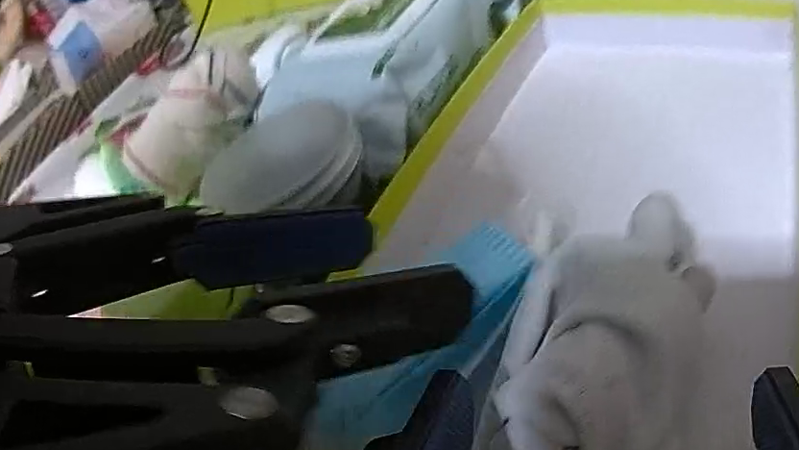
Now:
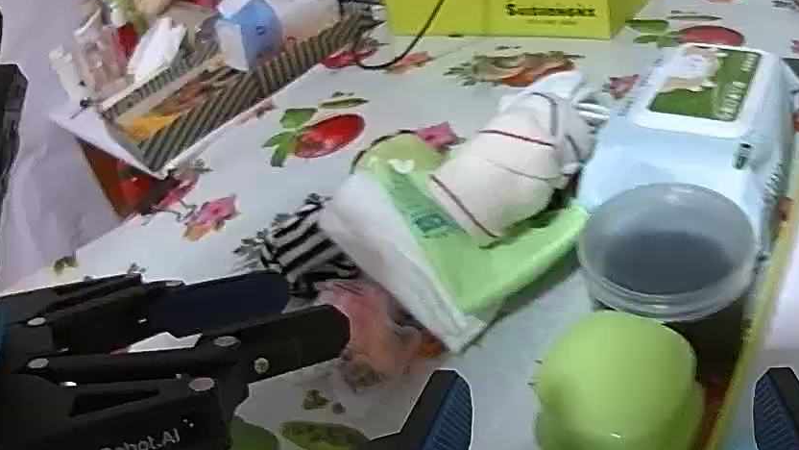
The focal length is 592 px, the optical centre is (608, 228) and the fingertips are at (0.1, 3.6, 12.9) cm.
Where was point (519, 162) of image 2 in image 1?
[183, 115]
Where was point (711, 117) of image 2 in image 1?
[367, 33]
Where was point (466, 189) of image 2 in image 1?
[145, 152]
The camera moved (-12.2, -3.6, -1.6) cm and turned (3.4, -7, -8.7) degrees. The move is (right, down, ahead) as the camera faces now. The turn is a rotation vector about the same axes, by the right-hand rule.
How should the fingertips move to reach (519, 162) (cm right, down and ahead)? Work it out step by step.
Same point in image 1: (183, 115)
Lens distortion: too large to triangulate
Depth by eye ≈ 26.4 cm
Right of the camera = (x − centre x) × depth ÷ focal length = (519 − 608) × 26.4 ÷ 592 = -4.0 cm
Down from the camera = (y − centre y) × depth ÷ focal length = (162 − 228) × 26.4 ÷ 592 = -2.9 cm
From the fingertips = (right, down, depth) − fingertips = (-4.0, -2.9, 26.4) − (0.1, 3.6, 12.9) = (-4.1, -6.5, 13.5) cm
Is that point where the fingertips would close? no
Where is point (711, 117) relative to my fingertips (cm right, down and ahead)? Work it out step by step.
Same point in image 1: (367, 33)
Lens distortion: too large to triangulate
Depth by eye ≈ 28.9 cm
Right of the camera = (x − centre x) × depth ÷ focal length = (711 − 608) × 28.9 ÷ 592 = 5.0 cm
Down from the camera = (y − centre y) × depth ÷ focal length = (117 − 228) × 28.9 ÷ 592 = -5.4 cm
From the fingertips = (right, down, depth) − fingertips = (5.0, -5.4, 28.9) − (0.1, 3.6, 12.9) = (4.9, -9.0, 16.0) cm
Is that point where the fingertips would close? no
